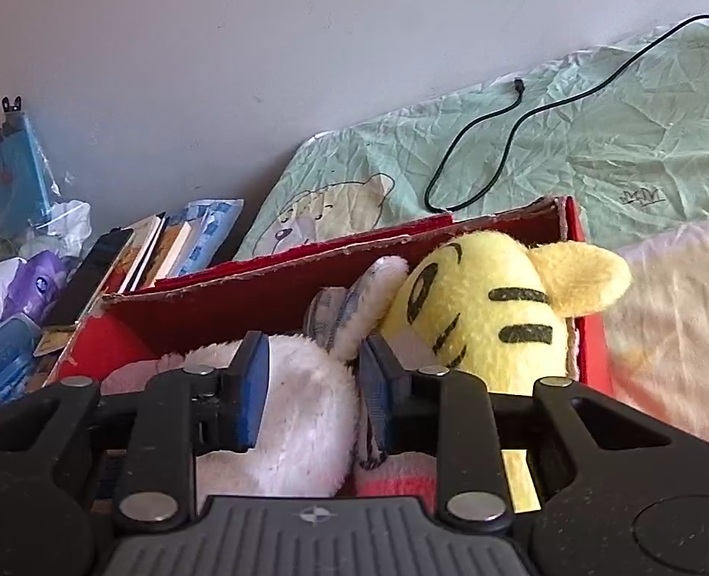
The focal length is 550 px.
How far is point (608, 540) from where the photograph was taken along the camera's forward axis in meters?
0.054

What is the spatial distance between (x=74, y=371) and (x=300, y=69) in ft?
1.540

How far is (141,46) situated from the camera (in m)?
0.660

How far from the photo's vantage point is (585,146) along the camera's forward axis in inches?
16.88

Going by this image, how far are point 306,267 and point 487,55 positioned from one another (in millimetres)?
426

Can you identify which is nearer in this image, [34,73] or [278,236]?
[278,236]

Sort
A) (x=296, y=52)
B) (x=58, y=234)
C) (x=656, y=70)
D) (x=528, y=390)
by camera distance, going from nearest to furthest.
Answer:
(x=528, y=390)
(x=656, y=70)
(x=296, y=52)
(x=58, y=234)

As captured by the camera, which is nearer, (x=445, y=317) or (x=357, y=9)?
(x=445, y=317)

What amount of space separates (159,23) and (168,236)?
0.922 feet

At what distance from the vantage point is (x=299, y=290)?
0.279m

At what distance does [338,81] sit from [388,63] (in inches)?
2.64

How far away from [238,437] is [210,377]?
1.3cm

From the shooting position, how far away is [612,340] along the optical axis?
0.298 m

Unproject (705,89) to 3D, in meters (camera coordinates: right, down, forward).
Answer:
(0.309, -0.158, 0.392)

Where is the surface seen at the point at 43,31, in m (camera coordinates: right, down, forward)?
(-0.462, -0.368, 0.670)

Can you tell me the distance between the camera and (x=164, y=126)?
0.754 metres

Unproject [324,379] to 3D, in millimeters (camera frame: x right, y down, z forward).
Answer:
(-10, 31, 186)

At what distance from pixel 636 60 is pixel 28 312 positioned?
2.746 ft

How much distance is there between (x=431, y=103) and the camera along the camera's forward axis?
612mm

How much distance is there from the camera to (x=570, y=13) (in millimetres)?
508

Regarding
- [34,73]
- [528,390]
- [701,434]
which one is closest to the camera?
[528,390]

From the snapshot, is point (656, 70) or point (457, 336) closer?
point (457, 336)

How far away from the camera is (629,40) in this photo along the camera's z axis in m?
0.498
